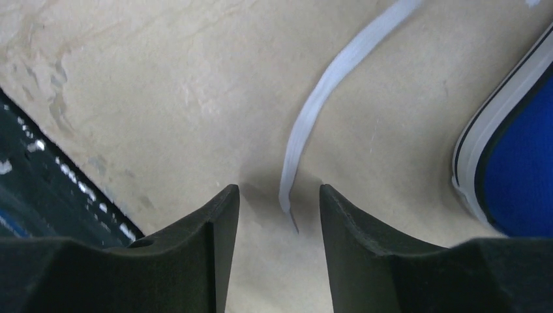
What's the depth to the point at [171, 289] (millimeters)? 59 mm
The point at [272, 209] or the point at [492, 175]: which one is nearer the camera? the point at [492, 175]
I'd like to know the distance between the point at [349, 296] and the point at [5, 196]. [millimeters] 218 mm
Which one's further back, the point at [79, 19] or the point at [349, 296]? the point at [79, 19]
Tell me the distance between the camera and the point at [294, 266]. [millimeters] 169 mm
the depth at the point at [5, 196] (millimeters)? 178 mm
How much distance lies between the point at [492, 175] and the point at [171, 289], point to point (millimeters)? 119 mm
